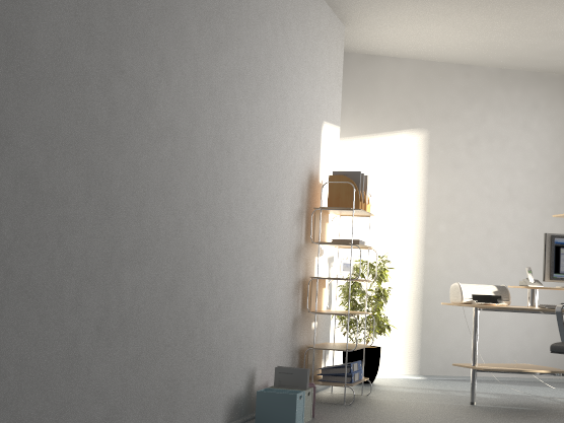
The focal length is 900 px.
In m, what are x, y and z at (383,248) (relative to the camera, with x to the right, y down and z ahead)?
(0.95, 0.34, 8.30)

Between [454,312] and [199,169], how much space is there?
14.5ft

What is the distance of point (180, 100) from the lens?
436 centimetres

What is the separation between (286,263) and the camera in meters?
6.11

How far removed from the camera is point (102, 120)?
3643 millimetres

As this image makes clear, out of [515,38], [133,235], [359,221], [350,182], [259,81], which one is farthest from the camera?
[359,221]

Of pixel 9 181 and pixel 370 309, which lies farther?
pixel 370 309

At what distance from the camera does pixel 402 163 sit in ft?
27.5

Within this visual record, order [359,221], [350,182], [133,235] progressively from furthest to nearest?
[359,221], [350,182], [133,235]

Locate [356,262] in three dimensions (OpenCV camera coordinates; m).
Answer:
(0.69, 0.47, 8.25)

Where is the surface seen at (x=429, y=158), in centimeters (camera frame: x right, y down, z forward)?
(139, -50, 843)

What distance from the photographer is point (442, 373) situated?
832 cm

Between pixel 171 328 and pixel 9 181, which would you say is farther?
pixel 171 328

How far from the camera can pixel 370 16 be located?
23.7 ft

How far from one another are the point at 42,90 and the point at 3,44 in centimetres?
26

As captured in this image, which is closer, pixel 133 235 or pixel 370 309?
pixel 133 235

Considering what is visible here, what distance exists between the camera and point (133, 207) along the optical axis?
3.92m

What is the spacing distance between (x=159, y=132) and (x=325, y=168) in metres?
3.02

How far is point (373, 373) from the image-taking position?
7.60 meters

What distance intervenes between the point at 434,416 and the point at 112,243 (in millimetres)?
2992

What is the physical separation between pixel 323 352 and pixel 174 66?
3.47 metres

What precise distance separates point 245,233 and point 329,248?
6.60ft

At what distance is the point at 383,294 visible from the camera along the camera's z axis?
7.75 m
